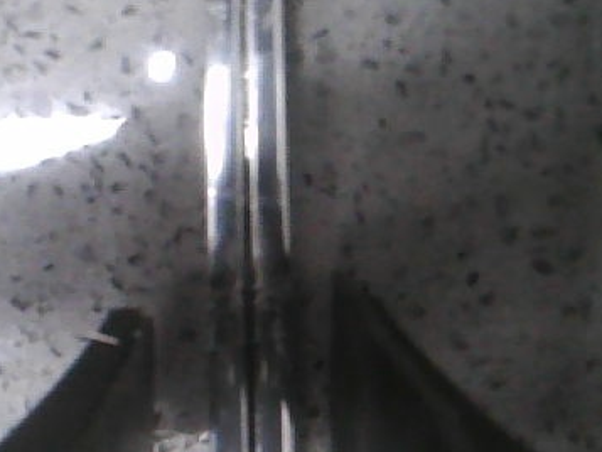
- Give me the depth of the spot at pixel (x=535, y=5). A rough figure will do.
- 11 cm
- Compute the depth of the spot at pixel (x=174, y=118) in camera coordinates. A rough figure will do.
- 12 cm
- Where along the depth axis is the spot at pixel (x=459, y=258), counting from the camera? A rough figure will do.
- 13 cm
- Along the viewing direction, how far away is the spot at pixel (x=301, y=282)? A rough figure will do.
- 13 cm
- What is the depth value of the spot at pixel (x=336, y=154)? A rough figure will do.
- 12 cm
